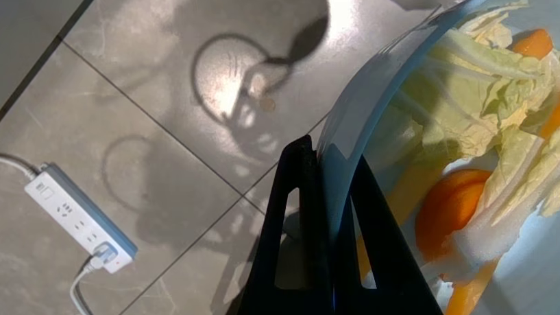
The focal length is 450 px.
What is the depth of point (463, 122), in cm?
11.8
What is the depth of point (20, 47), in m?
0.512
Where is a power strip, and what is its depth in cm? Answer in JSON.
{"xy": [51, 188], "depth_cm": 73.3}
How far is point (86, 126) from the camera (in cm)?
72.5
